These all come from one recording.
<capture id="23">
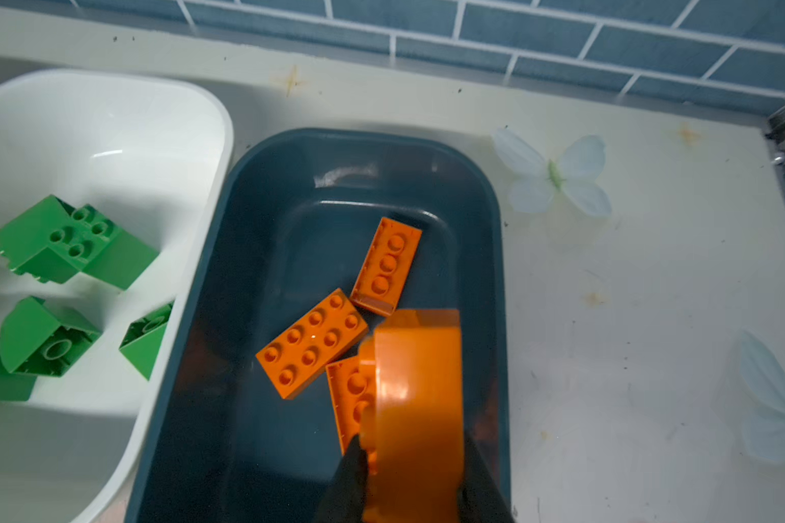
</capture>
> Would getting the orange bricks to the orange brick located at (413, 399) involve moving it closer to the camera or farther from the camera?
Closer.
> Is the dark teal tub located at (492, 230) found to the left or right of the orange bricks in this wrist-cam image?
Right.
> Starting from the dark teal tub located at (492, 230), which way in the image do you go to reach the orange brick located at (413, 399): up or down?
Down.
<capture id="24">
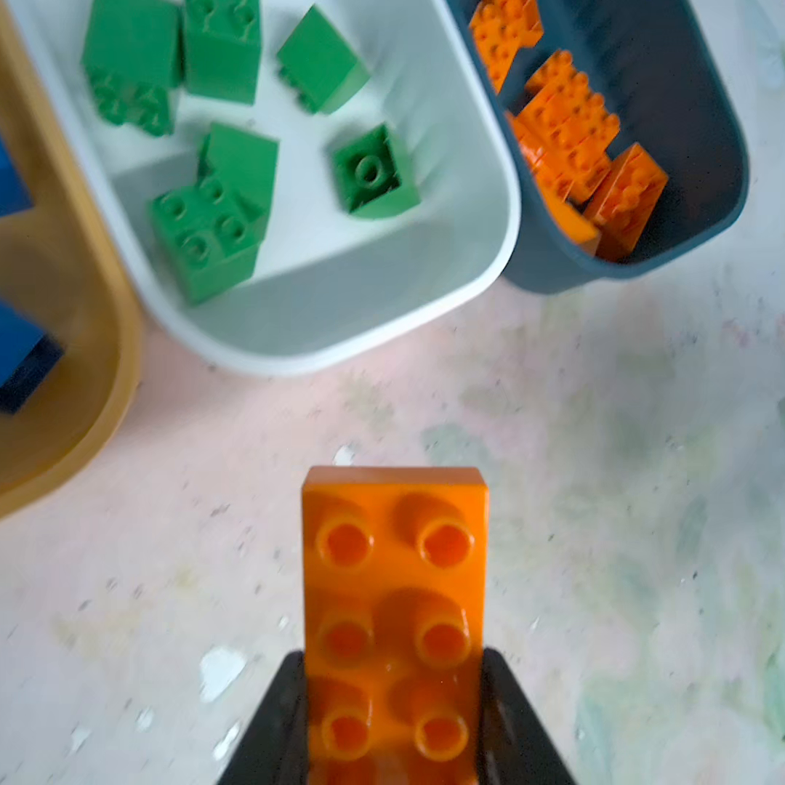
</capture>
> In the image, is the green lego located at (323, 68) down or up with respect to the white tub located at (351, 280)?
Up.
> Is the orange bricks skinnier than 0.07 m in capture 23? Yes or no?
Yes.
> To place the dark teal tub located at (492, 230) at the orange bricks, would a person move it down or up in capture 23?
Down.
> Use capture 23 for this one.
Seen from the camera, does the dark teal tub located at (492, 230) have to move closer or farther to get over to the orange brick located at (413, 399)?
Closer.
